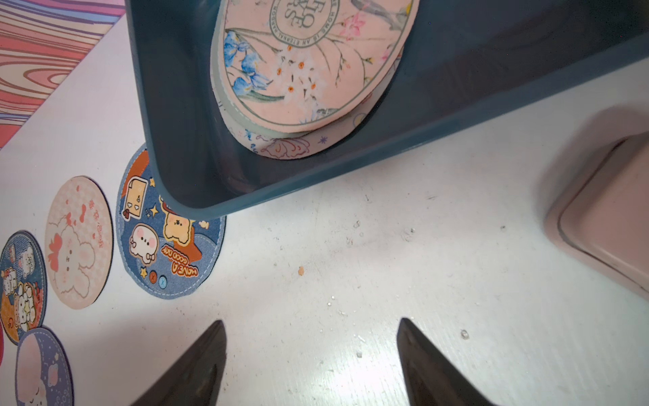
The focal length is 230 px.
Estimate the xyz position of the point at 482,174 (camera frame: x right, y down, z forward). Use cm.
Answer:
(11.6, -1.8, 15.6)

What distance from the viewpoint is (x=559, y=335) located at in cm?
13.7

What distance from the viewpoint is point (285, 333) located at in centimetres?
20.4

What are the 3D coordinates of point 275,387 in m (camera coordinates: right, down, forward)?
(-0.035, 0.156, 0.205)

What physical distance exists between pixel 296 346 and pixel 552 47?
272 millimetres

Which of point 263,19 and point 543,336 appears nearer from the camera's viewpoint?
point 543,336

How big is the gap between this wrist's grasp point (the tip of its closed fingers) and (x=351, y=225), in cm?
10.2

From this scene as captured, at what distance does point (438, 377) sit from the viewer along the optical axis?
2.54 inches

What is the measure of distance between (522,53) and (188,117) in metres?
0.256

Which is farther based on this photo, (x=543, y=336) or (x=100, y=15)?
(x=100, y=15)

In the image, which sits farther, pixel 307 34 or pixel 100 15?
pixel 100 15

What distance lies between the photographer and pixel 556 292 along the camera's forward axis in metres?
0.139

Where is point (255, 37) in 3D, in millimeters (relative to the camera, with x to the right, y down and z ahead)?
(-54, -142, 211)

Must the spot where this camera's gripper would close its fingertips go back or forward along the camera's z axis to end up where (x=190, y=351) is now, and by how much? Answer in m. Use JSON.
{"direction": "back", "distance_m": 0.019}

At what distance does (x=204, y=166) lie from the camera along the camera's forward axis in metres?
0.202

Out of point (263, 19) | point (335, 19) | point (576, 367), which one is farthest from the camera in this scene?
point (263, 19)

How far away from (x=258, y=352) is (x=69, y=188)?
381mm

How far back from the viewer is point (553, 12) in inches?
5.62

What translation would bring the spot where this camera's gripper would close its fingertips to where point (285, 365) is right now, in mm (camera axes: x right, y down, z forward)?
(-26, 85, 108)

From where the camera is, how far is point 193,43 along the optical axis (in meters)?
0.235

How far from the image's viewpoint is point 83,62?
0.355 meters

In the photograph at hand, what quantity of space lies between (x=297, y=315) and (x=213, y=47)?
0.256 meters

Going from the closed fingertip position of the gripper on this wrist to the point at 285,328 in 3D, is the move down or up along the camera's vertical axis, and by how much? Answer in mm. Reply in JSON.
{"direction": "down", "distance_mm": 55}

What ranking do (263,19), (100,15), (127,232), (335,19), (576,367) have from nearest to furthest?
(576,367), (335,19), (263,19), (127,232), (100,15)

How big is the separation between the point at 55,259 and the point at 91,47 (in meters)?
0.321

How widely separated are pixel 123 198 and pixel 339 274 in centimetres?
30.0

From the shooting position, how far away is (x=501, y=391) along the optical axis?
146mm
